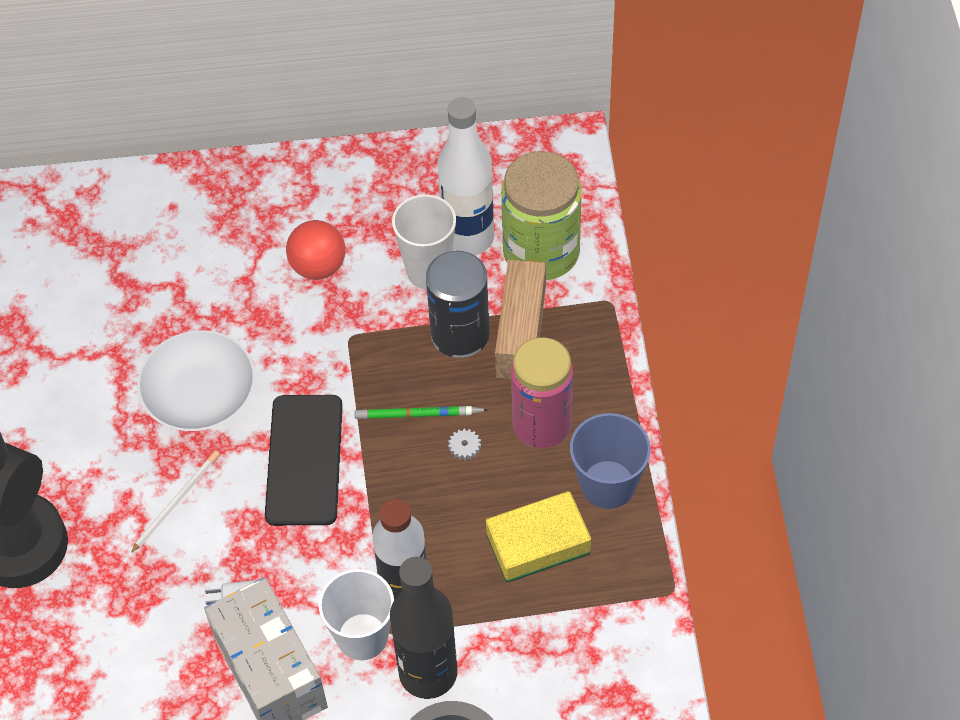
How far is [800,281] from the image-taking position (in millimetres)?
3367

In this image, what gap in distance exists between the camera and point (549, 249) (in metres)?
2.181

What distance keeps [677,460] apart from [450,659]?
1.319 metres

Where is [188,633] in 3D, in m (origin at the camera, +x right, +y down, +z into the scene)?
(-0.301, 0.282, 2.017)

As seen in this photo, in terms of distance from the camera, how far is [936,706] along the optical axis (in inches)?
89.02

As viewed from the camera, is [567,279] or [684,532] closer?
[567,279]

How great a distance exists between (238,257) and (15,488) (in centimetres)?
46.2

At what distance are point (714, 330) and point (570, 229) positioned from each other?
1.190 meters

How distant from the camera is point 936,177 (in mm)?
2036

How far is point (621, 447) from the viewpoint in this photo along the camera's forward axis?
2083 millimetres

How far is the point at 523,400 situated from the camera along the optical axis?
6.703 feet

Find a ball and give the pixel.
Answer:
(315, 249)

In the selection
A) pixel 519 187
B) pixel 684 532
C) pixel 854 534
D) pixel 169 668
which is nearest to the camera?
pixel 169 668

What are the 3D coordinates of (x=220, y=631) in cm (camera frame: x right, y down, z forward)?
(-25.6, 26.8, 193.0)

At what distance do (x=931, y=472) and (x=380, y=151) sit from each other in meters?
0.745

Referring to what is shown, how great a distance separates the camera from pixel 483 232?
2.231 meters

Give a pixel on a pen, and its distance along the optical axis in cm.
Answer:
(417,412), 213.9 cm

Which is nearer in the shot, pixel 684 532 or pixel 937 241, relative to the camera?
pixel 937 241

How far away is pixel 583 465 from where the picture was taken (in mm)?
2085
